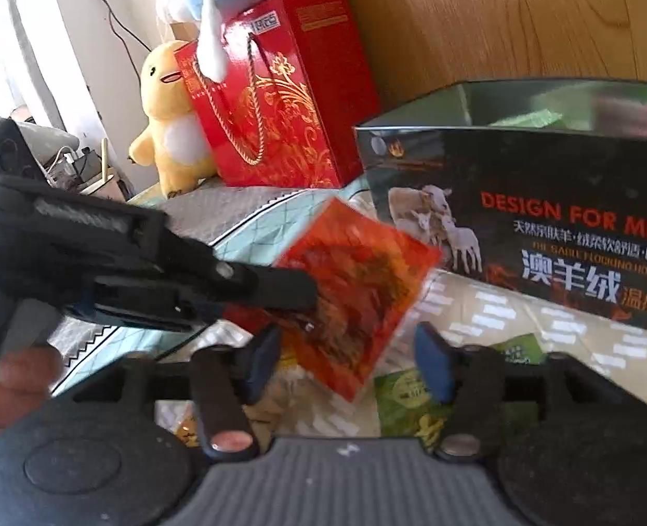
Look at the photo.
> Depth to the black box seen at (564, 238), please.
Around 13.8 cm.
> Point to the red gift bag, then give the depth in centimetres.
(278, 103), 35.5 cm
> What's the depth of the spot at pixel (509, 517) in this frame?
Around 4.0 cm.
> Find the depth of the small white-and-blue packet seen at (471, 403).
Small white-and-blue packet not found.
